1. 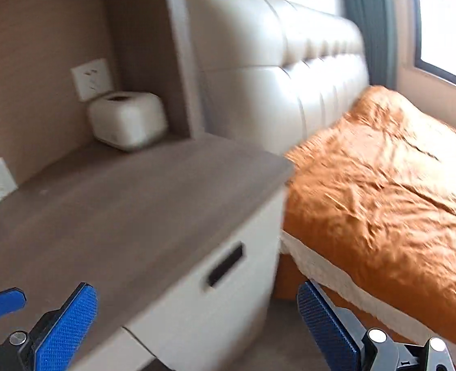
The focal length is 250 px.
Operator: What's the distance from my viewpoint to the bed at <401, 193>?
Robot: 72.2 cm
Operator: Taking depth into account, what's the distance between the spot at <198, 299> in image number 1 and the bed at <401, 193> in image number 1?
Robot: 77.9 cm
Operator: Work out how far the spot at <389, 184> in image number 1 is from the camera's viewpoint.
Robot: 75.7 cm
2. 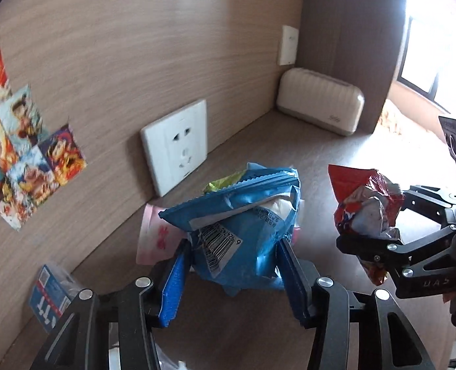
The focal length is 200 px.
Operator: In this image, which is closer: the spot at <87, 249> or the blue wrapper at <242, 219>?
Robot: The blue wrapper at <242, 219>
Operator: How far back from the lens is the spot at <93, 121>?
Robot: 12.0 cm
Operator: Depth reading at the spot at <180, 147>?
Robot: 20.8 cm
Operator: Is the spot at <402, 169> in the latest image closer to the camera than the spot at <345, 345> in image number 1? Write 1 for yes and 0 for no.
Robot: 0
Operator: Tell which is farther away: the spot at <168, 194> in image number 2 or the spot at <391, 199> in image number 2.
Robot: The spot at <168, 194> in image number 2
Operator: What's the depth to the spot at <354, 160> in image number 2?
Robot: 28.7 cm
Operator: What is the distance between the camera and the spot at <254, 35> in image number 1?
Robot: 59.8 cm
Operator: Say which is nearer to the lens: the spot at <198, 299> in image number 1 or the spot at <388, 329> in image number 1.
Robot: The spot at <198, 299> in image number 1
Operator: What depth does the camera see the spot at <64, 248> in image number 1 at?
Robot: 25.7 cm
